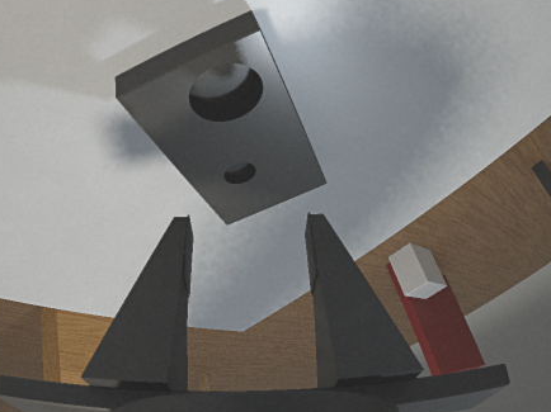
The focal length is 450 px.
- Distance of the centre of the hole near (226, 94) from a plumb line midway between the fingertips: 2.3 cm
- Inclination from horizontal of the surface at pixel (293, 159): 0°
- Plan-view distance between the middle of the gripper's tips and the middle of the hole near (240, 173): 1.9 cm
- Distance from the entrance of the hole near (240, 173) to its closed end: 0.5 cm
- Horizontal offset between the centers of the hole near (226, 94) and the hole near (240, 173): 4.2 cm
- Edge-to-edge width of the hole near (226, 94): 2.4 cm
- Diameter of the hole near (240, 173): 1.3 cm
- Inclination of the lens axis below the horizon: 33°
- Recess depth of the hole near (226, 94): 0.8 cm
